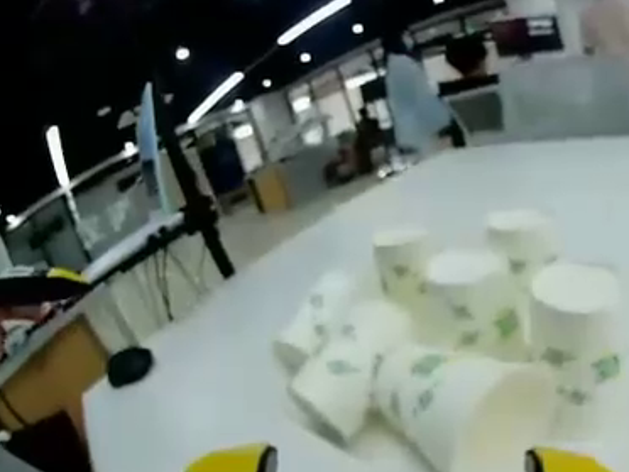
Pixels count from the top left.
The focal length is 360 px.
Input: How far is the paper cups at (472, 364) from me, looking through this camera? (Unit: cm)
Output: 14.5 cm.
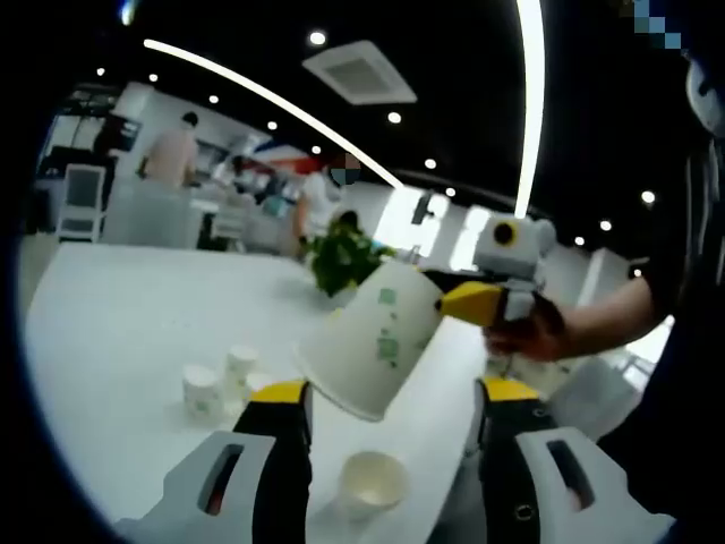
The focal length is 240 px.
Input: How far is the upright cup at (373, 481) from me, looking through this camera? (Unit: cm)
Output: 17.6 cm.
